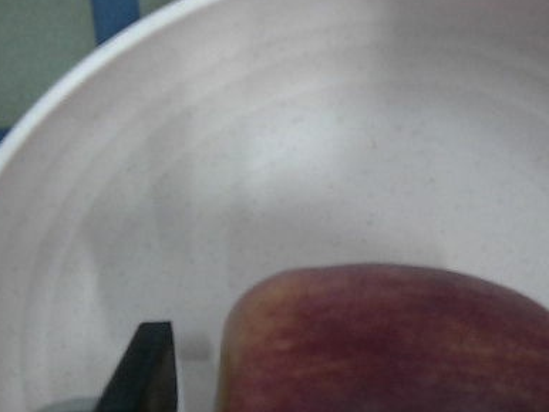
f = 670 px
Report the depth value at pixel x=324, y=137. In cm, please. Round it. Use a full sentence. The range from the camera to pixel x=324, y=137 is 15 centimeters.
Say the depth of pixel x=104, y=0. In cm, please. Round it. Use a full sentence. The camera's distance to pixel x=104, y=0 comes out to 14 centimeters.
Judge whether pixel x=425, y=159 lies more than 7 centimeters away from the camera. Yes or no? Yes.
